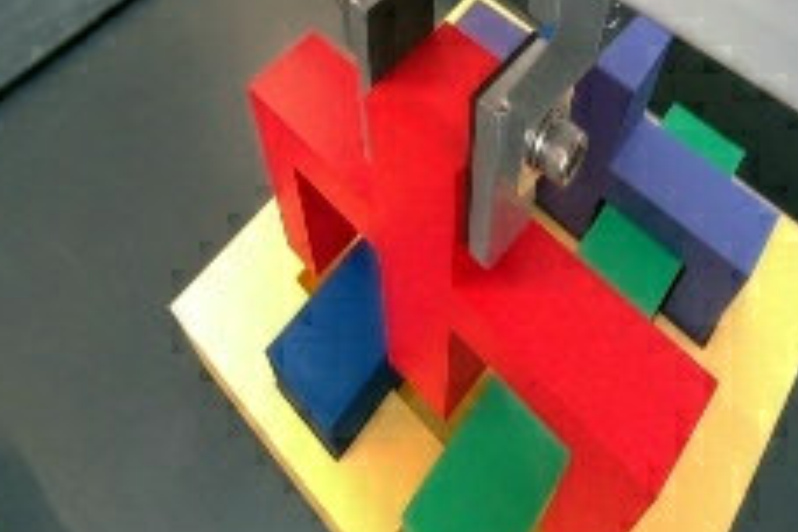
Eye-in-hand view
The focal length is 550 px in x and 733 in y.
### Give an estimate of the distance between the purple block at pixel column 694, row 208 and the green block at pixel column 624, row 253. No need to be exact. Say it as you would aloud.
three centimetres

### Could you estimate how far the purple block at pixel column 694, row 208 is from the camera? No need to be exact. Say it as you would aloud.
twenty-two centimetres

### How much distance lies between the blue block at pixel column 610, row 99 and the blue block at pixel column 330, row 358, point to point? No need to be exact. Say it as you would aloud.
thirteen centimetres

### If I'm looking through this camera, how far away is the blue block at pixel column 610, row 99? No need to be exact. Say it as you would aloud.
twenty-one centimetres

